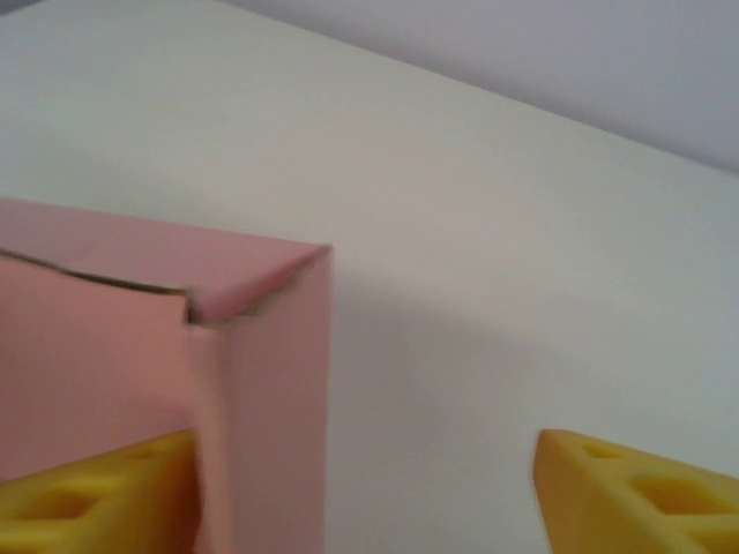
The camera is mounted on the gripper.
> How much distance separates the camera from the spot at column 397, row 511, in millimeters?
about 220 millimeters
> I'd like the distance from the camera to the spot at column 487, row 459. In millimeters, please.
about 240 millimeters
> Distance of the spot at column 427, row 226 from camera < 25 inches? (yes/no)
yes
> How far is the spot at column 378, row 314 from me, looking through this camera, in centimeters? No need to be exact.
about 29 centimeters
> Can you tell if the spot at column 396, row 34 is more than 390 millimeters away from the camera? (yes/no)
yes
